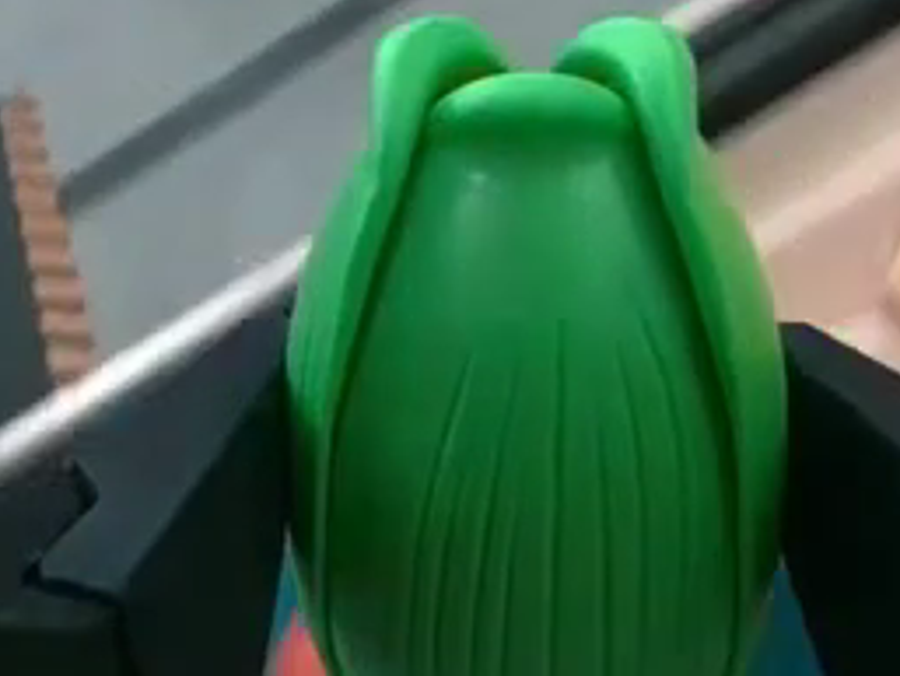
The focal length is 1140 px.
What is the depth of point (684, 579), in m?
0.087
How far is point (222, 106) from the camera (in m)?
1.800
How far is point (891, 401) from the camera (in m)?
0.086
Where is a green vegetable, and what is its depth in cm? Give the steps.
Position in the image: (523, 453)
Endpoints: (292, 406), (782, 406)
Size in pixels = 782 - 292 = 490 px
Real size ≈ 3.8 cm
Distance from the camera = focal length · real size / size in pixels = 1140 · 3.8 / 490 = 8.8 cm
